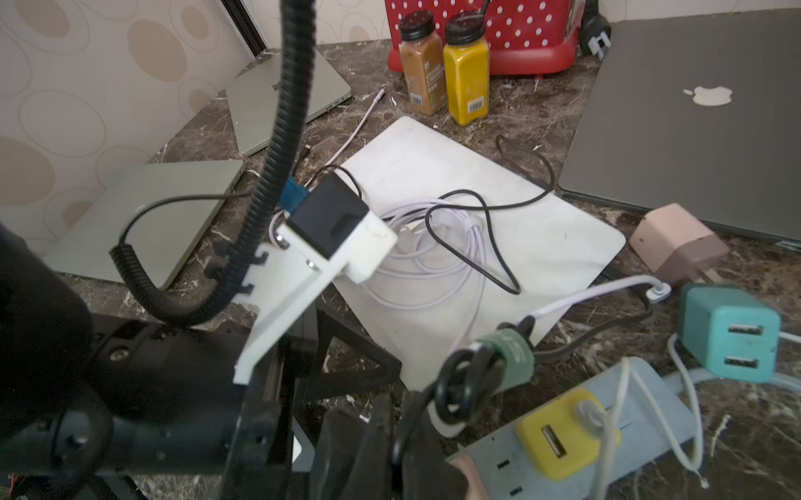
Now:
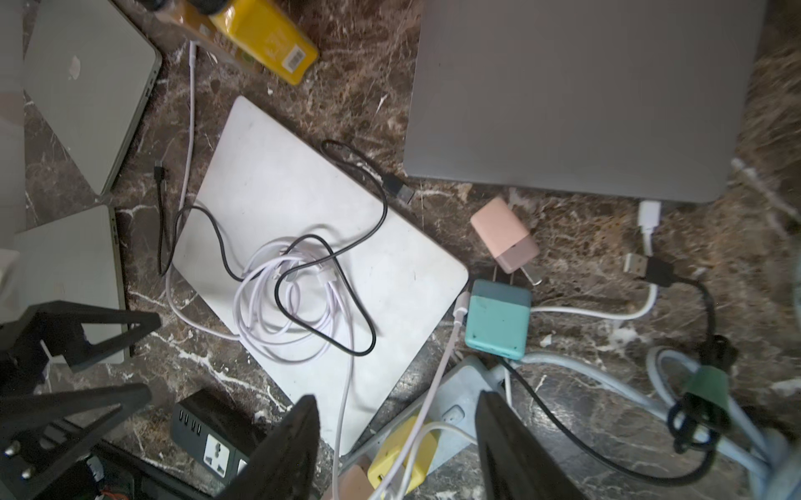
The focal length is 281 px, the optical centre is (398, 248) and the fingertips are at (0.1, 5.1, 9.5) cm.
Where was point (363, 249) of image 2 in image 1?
[508, 214]
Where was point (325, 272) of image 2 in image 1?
[472, 218]
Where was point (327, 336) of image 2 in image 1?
[469, 261]
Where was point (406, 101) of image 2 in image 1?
[560, 151]
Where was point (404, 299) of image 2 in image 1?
[552, 254]
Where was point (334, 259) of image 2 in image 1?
[485, 211]
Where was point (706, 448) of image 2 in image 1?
out of view
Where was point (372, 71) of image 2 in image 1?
[531, 130]
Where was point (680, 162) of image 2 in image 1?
out of view
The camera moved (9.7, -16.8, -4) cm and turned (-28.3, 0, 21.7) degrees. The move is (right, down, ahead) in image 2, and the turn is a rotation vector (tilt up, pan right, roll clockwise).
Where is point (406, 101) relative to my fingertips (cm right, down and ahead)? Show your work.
Match in image 1: (560, 151)
Lens distortion: small
Without the rotation = (560, 151) rotated by (28.3, 0, -21.7) degrees = (534, -149)
Shift in y = -149 − 101 = -250 px
Pixels from centre = -149 − 248 = -397 px
Depth = (focal length × move down − pixels from centre × move ahead) ÷ shift = (281 × (-16.8) − (-397) × (-4)) ÷ (-250) = (-4720.8 − 1588) ÷ (-250) = -6308.8 ÷ (-250) = 25.2 cm
Right of the camera ≈ 0.7 cm
Down from the camera ≈ -12.3 cm
From the fingertips = (right, down, depth) − fingertips = (0.7, -12.3, 25.2) − (0.1, 5.1, 9.5) = (0.6, -17.4, 15.7) cm
If I closed now, would that point be between the fingertips? no
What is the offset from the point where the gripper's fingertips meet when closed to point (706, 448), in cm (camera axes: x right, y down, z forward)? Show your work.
Match in image 1: out of view, so can't triangulate
Depth by eye ≈ 16.2 cm
Right of the camera ≈ 17.8 cm
Down from the camera ≈ 10.8 cm
From the fingertips = (right, down, depth) − fingertips = (17.8, 10.8, 16.2) − (0.1, 5.1, 9.5) = (17.7, 5.7, 6.7) cm
If I closed now, would that point be between the fingertips? no
